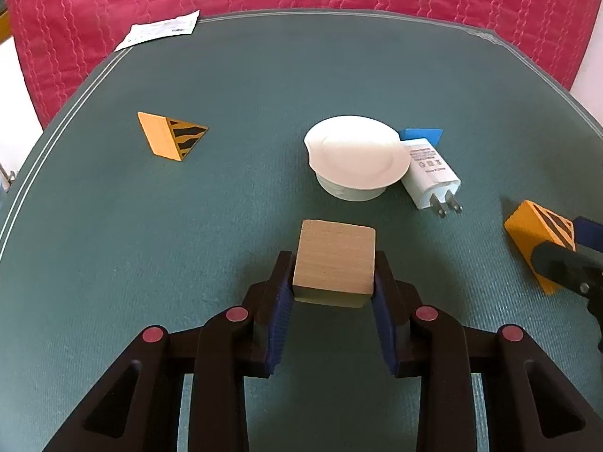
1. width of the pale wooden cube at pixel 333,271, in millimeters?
29 mm.
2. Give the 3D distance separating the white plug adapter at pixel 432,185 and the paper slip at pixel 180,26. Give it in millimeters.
475 mm.
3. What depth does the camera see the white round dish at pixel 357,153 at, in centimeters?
17.6 cm.
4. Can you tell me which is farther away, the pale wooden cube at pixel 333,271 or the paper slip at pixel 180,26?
The paper slip.
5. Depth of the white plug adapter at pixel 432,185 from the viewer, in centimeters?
16.2 cm.
